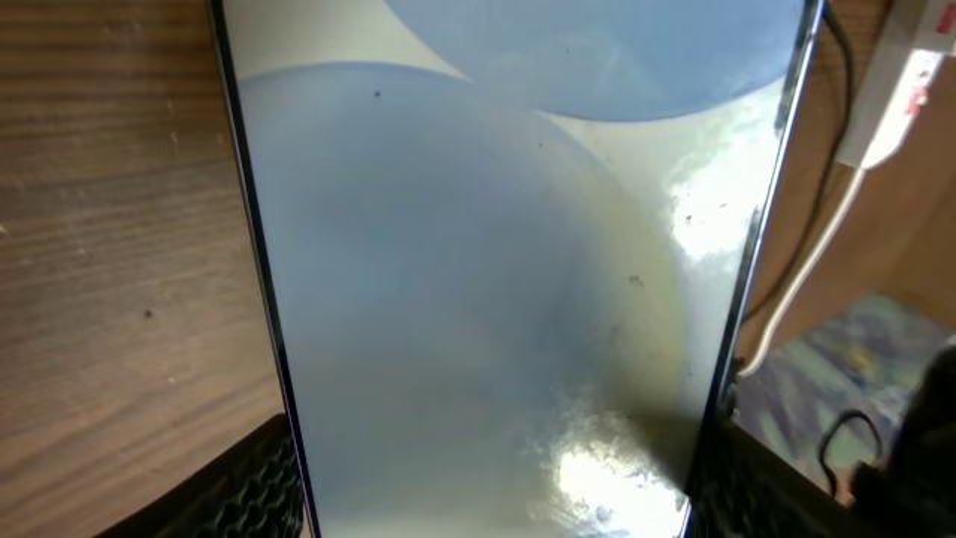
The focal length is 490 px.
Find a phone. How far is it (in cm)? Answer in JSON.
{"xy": [510, 154], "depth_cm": 6.7}
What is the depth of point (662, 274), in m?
0.074
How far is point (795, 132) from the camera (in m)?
0.355
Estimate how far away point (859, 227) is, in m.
0.537
